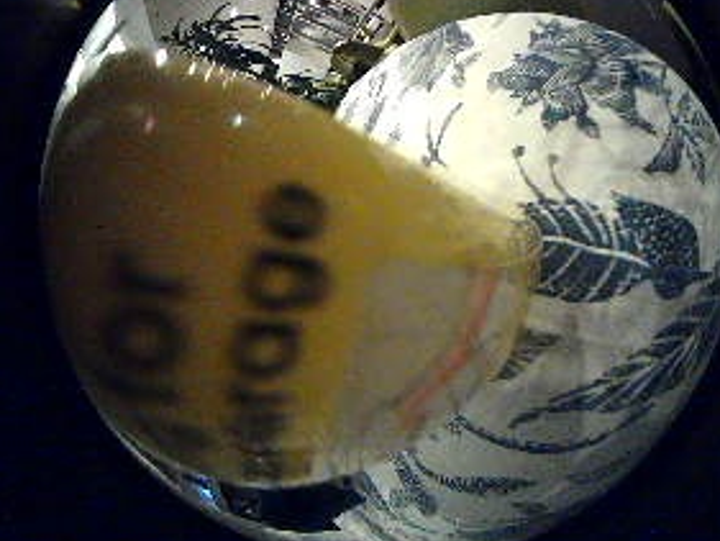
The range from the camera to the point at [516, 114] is 4.4cm.
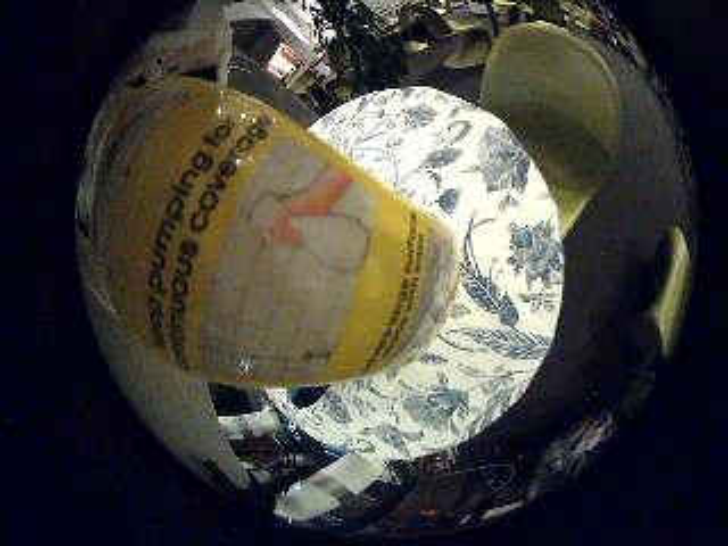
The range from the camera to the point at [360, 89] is 142.5cm.
